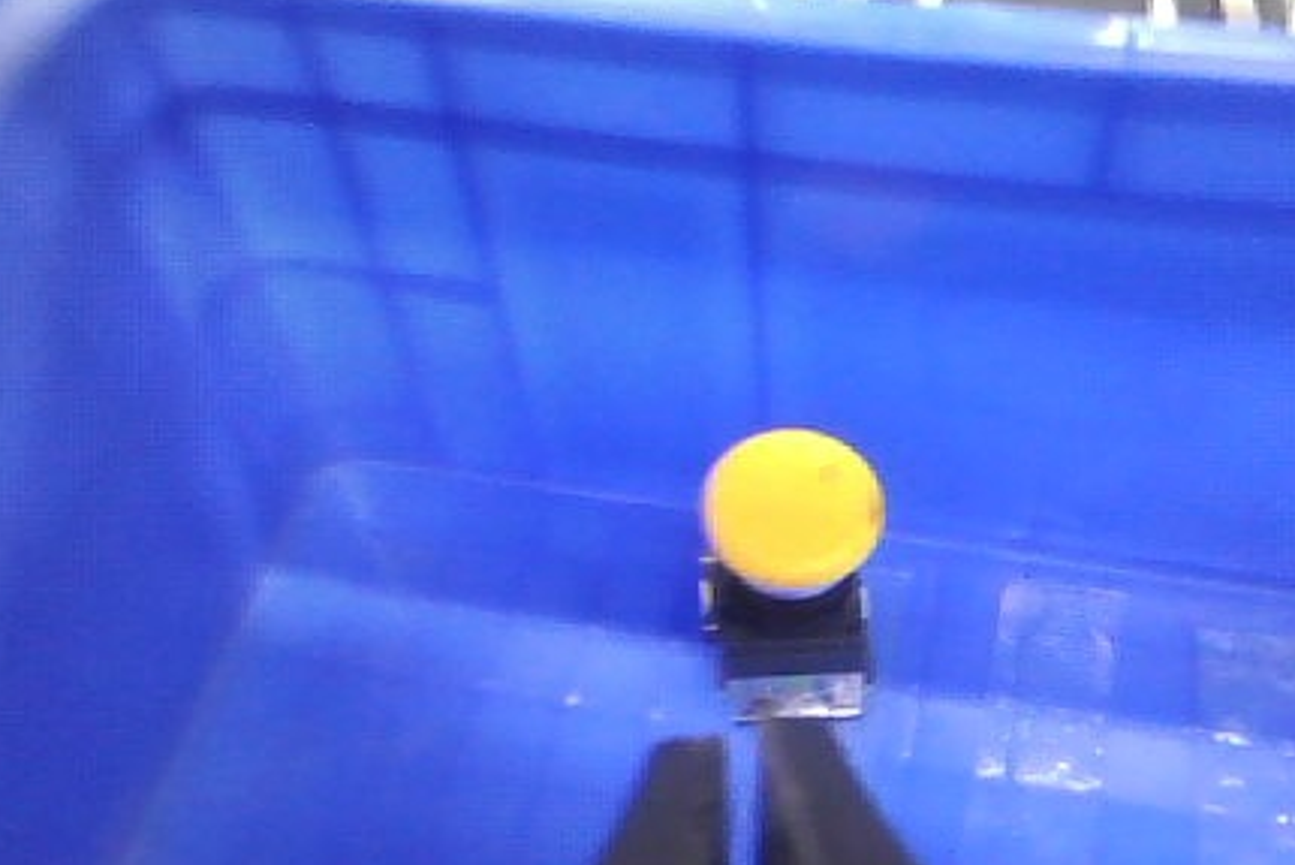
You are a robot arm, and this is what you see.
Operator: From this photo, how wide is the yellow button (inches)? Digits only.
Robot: 1.4
